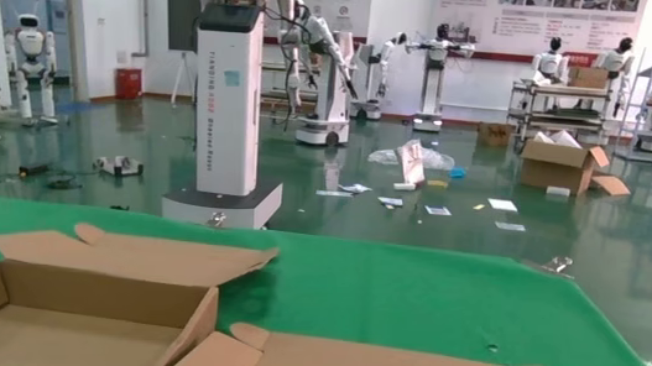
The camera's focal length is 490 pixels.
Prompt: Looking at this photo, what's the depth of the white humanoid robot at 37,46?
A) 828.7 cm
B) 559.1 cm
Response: B

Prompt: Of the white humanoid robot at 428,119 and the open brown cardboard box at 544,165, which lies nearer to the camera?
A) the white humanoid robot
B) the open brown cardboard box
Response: B

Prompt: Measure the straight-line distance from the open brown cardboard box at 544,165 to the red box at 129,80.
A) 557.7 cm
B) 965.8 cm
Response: A

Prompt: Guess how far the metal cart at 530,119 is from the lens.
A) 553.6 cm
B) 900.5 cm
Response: A

